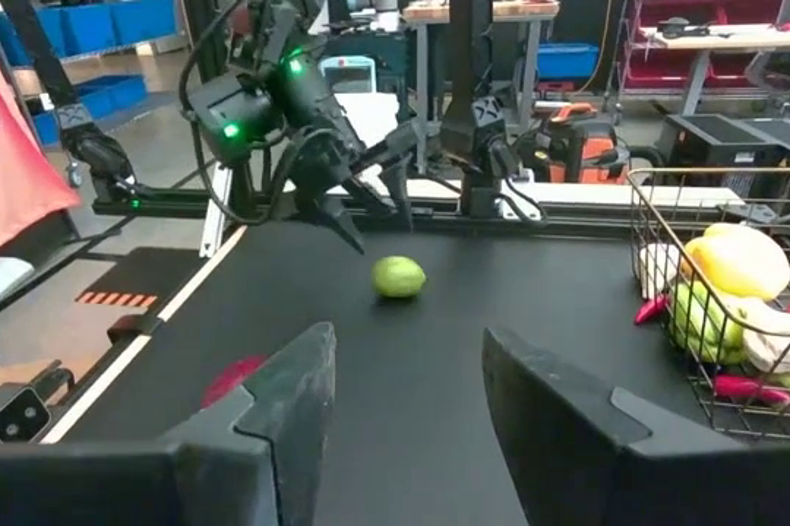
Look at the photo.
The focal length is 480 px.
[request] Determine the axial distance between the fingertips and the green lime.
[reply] 15.8 in
